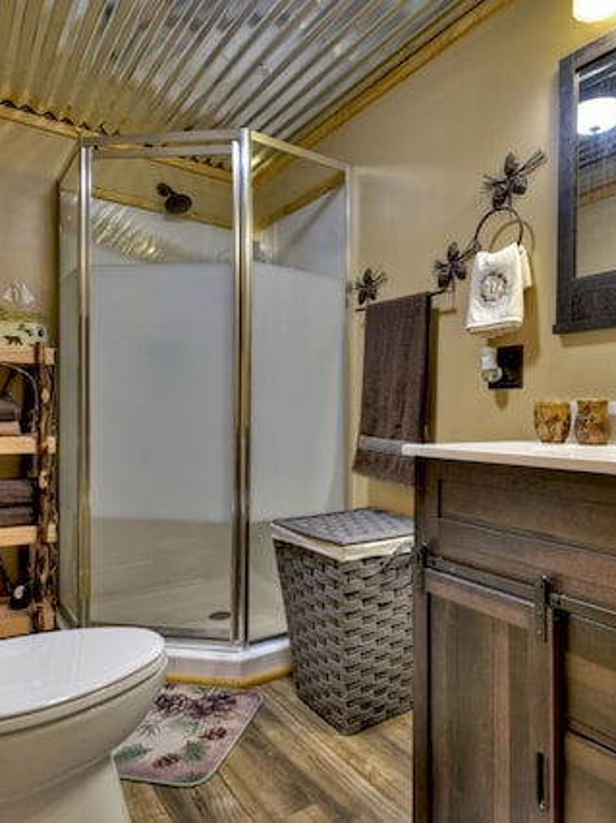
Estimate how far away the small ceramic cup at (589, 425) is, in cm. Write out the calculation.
Edges: (592, 399), (592, 445)
Actual size ≈ 11.7 cm
Size in the image = 445 − 399 = 46 px
Focal length ≈ 550 px
Distance from the camera = focal length × actual size ÷ size in the image = 550 × 11.7 ÷ 46 = 139.9 cm
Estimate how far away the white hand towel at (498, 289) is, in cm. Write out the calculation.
Edges: (498, 249), (498, 333)
Actual size ≈ 25.7 cm
Size in the image = 333 − 249 = 84 px
Distance from the camera = focal length × actual size ÷ size in the image = 550 × 25.7 ÷ 84 = 168.3 cm
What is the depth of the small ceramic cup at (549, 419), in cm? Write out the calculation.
Edges: (552, 400), (552, 443)
Actual size ≈ 11.6 cm
Size in the image = 443 − 400 = 43 px
Distance from the camera = focal length × actual size ÷ size in the image = 550 × 11.6 ÷ 43 = 148.4 cm
